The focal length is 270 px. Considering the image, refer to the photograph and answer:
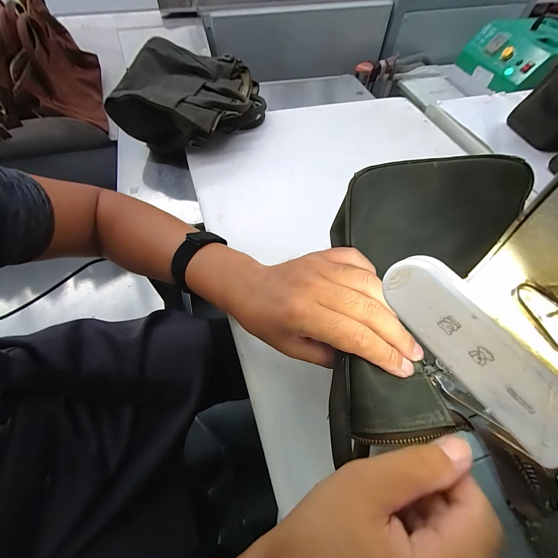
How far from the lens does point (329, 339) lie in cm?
18.1

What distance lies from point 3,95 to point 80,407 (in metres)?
0.689

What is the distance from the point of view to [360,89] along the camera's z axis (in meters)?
0.745

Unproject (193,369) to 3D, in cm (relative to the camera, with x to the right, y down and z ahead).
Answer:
(-14.2, 15.1, 44.2)

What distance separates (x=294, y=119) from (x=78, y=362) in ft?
2.077

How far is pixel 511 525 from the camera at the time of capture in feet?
0.511

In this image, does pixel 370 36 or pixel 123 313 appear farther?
pixel 370 36

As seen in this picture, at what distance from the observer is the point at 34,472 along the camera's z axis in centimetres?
30.8

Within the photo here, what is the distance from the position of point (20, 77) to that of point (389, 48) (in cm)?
119.5

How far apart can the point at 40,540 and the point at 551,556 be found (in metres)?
0.461

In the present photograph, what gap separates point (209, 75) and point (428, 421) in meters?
0.735

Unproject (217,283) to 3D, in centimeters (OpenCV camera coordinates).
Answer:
(-5.6, 0.4, 24.4)

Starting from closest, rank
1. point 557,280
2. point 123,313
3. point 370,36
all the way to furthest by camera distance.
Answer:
point 557,280, point 123,313, point 370,36

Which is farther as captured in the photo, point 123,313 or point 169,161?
point 123,313

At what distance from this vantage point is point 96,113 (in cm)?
74.6

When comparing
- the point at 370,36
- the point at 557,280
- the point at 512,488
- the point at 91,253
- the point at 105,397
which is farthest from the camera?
the point at 370,36

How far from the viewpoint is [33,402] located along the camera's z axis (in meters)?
0.328

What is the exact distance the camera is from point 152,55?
0.543 metres

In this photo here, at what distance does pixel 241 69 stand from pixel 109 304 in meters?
0.669

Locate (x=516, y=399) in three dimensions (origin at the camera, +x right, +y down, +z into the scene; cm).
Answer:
(7.5, 3.8, 8.4)

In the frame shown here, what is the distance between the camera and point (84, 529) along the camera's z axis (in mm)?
321

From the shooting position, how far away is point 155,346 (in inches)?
17.28

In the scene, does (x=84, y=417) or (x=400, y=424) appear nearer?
(x=400, y=424)
